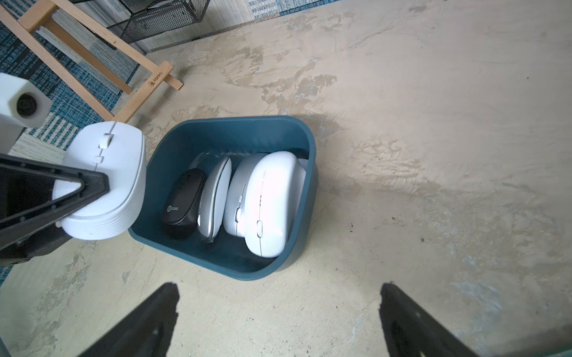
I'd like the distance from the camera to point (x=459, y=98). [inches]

9.7 inches.

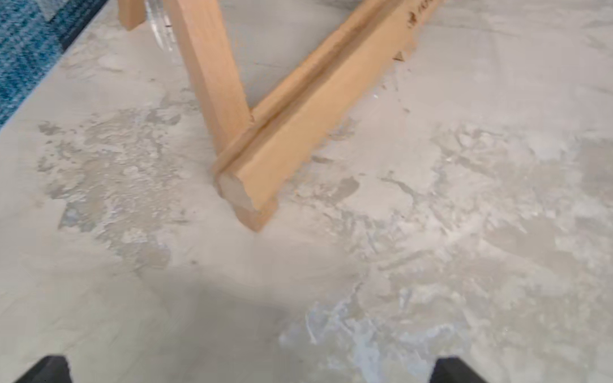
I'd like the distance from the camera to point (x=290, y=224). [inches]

7.8 inches.

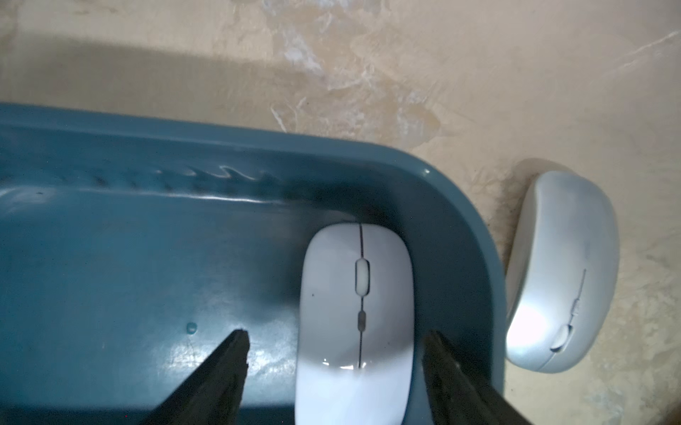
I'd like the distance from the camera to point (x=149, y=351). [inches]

4.9 inches.

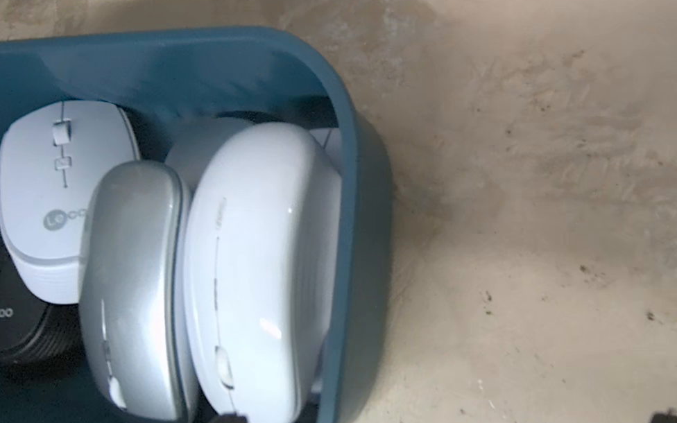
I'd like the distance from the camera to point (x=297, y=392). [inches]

7.0 inches.

